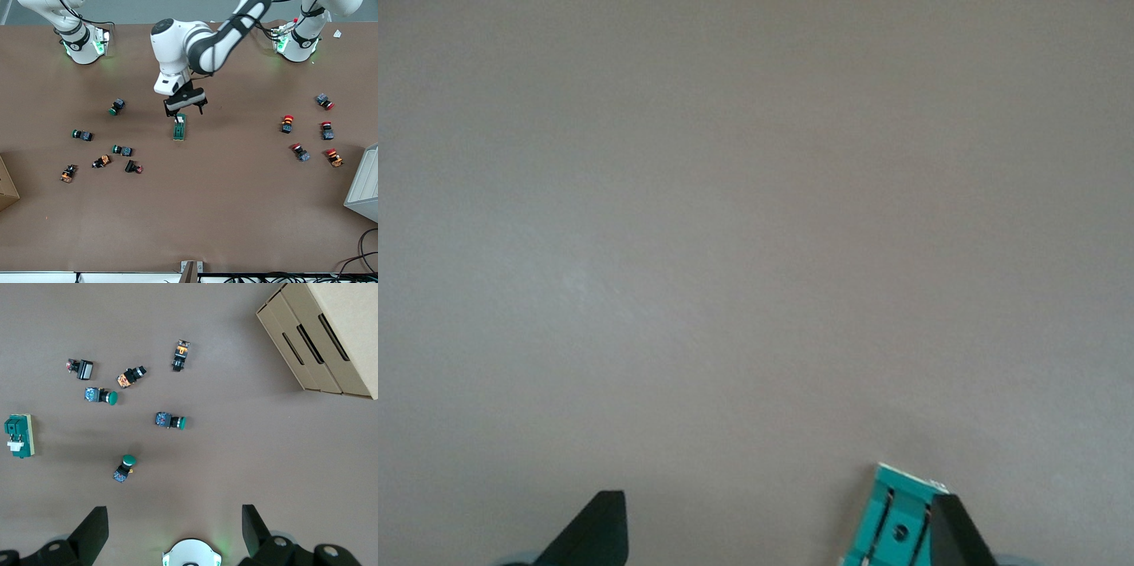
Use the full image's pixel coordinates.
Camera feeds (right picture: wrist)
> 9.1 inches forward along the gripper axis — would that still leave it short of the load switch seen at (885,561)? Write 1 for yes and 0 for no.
0
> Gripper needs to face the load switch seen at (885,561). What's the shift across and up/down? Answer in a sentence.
That's 1.9 inches to the right and 2.7 inches down.
